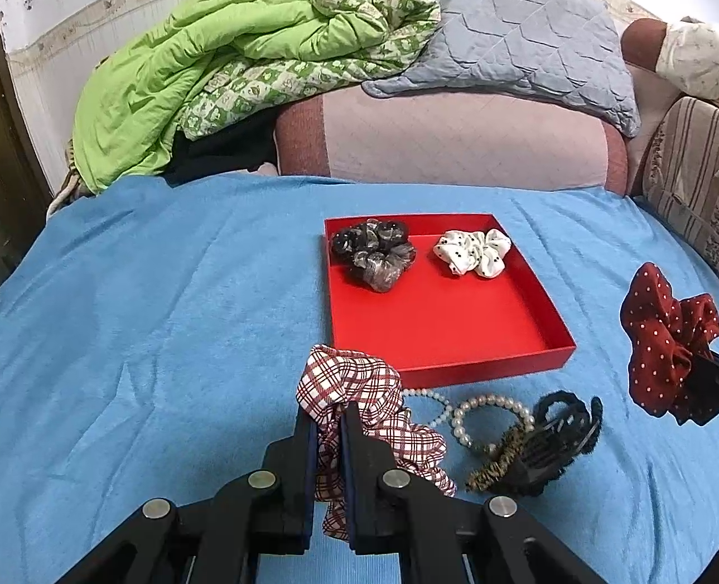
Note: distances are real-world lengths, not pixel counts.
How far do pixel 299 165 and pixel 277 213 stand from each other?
163 millimetres

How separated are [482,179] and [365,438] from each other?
0.65 meters

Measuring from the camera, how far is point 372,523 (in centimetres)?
5.9

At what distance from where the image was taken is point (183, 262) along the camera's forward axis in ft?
1.40

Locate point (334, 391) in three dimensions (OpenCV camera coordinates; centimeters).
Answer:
(-0.8, 3.1, 10.6)

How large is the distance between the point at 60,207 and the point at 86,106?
10.05 inches

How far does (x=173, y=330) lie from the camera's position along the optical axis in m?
0.34

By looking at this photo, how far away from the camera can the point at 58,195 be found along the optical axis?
57.1 centimetres

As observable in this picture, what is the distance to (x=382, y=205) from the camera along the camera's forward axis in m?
0.55

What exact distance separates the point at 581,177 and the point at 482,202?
0.30 m

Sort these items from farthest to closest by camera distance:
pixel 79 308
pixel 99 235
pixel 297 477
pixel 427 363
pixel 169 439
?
1. pixel 99 235
2. pixel 79 308
3. pixel 427 363
4. pixel 169 439
5. pixel 297 477

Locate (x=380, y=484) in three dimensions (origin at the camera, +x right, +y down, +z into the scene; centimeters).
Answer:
(0.5, 4.3, 6.8)

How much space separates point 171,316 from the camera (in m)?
0.35

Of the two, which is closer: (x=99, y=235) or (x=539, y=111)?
(x=99, y=235)

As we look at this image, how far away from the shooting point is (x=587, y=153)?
0.59 metres

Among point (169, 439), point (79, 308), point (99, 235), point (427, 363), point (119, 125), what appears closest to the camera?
point (169, 439)

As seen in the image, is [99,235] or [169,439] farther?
[99,235]

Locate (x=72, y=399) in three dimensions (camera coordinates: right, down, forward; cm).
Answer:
(-30.4, 10.7, 25.7)

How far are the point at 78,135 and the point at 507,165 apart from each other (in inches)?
37.15

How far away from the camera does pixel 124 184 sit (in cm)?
54.3

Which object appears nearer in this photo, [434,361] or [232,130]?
[434,361]

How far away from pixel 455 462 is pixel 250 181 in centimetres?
56.1

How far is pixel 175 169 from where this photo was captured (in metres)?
0.60
